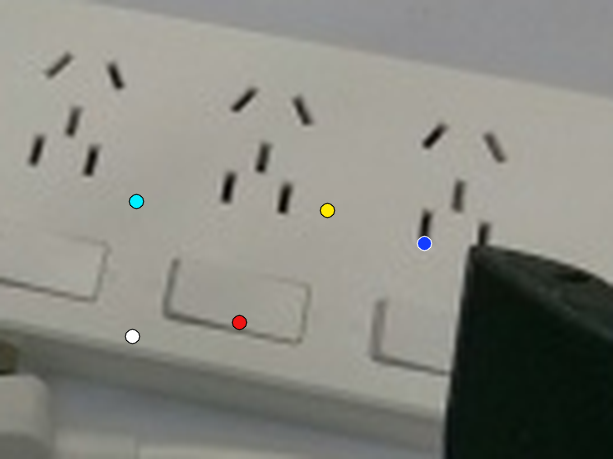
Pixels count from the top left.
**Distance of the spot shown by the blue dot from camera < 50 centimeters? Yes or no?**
yes

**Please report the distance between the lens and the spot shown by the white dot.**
20.9 centimeters

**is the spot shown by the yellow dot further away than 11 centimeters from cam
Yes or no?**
yes

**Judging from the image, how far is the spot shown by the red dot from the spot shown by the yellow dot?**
3.4 centimeters

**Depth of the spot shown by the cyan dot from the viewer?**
22.3 centimeters

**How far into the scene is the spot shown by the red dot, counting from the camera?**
21.3 centimeters

